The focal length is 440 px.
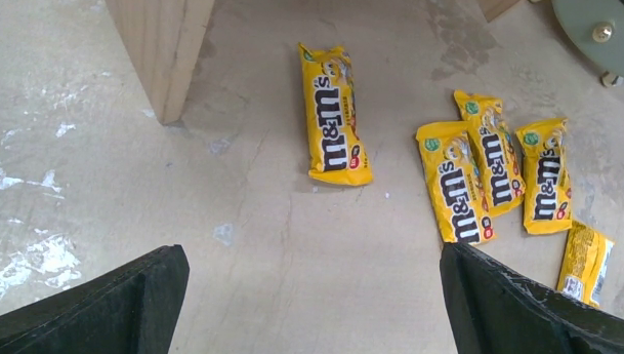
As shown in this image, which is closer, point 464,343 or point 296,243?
point 464,343

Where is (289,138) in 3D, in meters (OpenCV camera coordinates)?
(-0.019, -0.033, 0.377)

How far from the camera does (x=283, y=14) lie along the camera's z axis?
0.400 m

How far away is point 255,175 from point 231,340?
12.6 centimetres

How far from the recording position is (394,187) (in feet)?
1.329

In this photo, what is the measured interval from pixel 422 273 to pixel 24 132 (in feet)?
1.084

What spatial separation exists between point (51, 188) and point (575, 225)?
1.640 ft

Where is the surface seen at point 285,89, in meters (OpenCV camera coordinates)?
(-0.023, -0.076, 0.385)

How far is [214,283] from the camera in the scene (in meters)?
0.330

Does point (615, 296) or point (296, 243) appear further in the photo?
point (615, 296)

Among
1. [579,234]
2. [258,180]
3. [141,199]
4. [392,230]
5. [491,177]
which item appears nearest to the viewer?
[141,199]

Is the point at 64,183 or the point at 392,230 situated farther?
the point at 392,230

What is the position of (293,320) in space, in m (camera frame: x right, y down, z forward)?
(-0.014, 0.112, 0.346)

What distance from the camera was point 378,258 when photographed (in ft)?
1.257

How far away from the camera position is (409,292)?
38.7 cm

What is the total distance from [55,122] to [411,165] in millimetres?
293

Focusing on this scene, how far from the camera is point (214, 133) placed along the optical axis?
1.161ft

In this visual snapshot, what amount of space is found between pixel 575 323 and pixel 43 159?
328 mm

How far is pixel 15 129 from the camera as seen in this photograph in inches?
12.02

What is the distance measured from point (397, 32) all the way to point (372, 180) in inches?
6.42

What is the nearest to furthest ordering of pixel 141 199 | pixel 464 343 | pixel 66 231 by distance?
pixel 464 343 < pixel 66 231 < pixel 141 199

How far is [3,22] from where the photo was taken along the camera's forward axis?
12.47 inches

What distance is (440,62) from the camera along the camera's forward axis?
1.503ft
